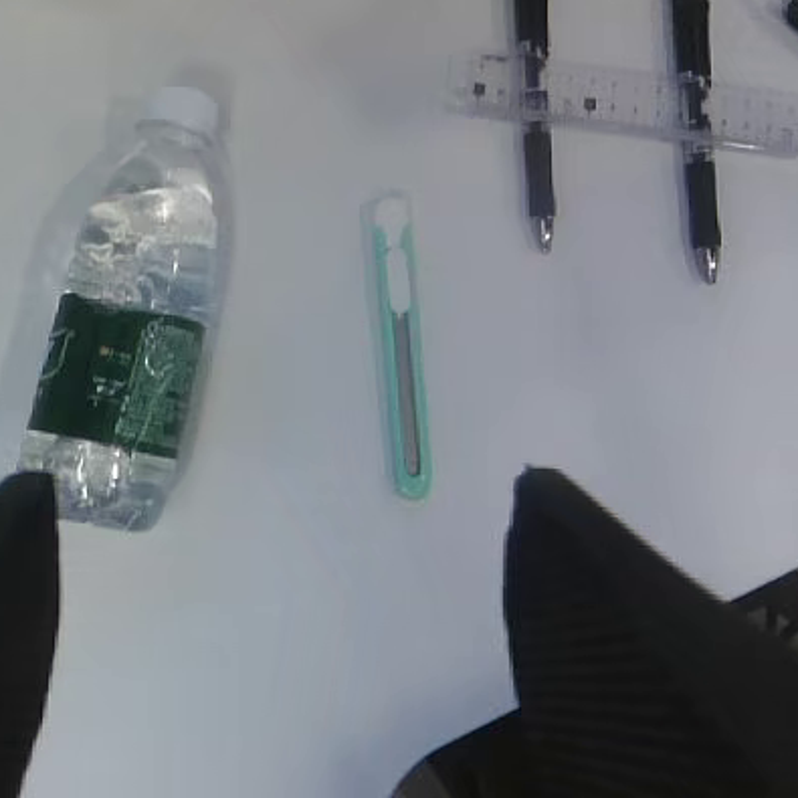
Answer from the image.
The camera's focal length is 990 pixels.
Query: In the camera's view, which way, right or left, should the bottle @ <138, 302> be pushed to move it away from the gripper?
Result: Left.
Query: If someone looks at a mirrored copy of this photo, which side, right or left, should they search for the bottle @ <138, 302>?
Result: Right.
